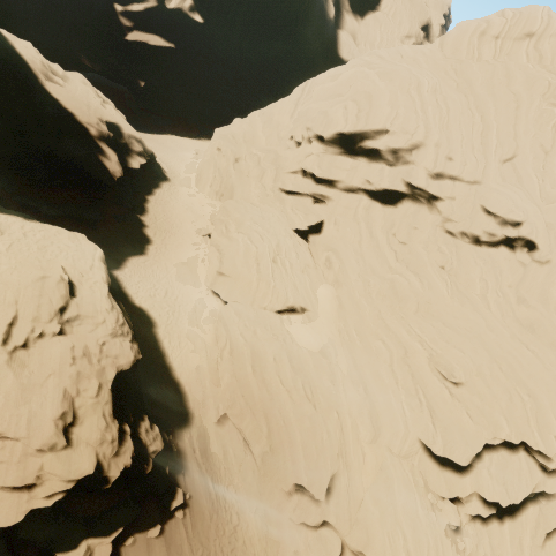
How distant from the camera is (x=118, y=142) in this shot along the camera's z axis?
3624 cm

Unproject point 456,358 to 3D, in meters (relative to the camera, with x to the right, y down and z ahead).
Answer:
(13.27, 5.83, 27.78)

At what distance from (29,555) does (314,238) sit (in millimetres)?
28938

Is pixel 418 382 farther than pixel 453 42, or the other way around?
pixel 453 42

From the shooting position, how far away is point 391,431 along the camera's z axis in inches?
1037

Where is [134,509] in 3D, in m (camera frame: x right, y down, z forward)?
(-6.95, 11.10, 19.44)

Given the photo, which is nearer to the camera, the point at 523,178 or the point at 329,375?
the point at 329,375

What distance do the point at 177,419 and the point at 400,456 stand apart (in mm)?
15602

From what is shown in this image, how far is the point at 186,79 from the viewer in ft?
203

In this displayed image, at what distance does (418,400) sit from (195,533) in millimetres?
16317

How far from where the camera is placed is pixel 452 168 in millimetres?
31853

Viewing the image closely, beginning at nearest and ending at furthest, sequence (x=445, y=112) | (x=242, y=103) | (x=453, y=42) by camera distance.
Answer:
(x=445, y=112) → (x=453, y=42) → (x=242, y=103)

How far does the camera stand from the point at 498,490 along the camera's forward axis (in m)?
26.3

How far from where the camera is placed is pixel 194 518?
72.0 feet

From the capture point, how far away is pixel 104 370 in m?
18.8

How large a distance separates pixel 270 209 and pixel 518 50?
1197 inches

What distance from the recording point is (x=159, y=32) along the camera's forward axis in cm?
5586

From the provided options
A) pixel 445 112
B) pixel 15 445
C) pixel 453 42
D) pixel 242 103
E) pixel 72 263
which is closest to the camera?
pixel 15 445

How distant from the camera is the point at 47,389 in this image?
16.3 metres

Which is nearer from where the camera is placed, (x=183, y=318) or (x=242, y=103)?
(x=183, y=318)

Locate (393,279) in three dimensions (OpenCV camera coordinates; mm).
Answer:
(10187, 29, 32244)

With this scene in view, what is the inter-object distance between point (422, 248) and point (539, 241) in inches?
362

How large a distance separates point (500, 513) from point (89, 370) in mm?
29729
